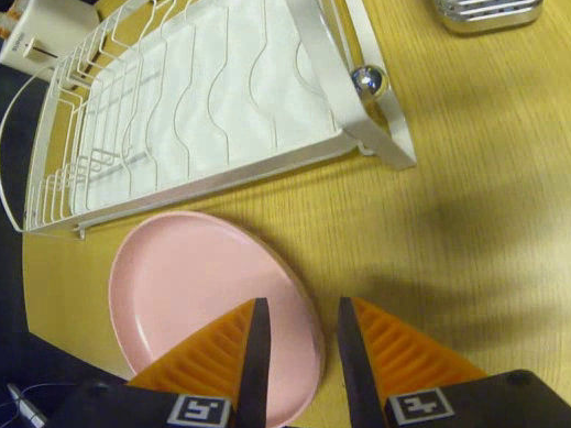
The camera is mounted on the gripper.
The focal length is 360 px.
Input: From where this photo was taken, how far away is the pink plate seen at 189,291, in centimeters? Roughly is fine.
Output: 26 cm.
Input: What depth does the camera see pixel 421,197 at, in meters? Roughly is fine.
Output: 0.19 m.
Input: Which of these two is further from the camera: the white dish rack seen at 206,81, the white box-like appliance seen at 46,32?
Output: The white box-like appliance.
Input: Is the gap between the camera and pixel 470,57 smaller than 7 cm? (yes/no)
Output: No.
